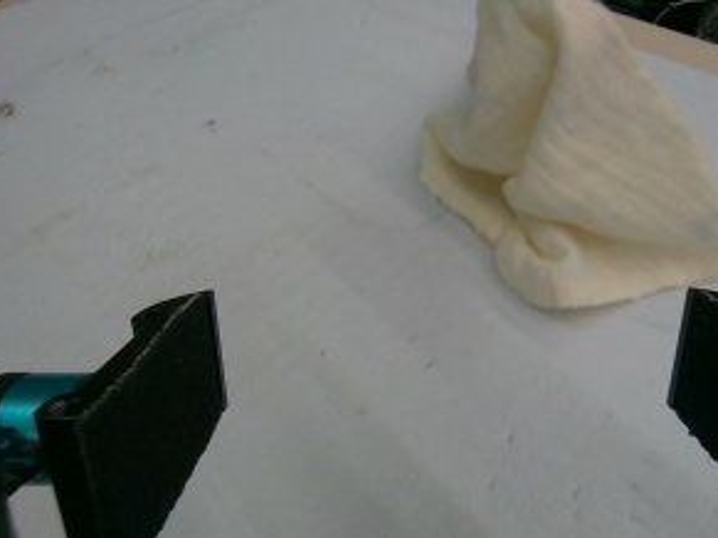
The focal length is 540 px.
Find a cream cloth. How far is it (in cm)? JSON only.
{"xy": [566, 164], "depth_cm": 20.6}
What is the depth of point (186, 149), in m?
0.320
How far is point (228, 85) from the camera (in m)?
0.365
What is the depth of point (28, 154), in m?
0.328
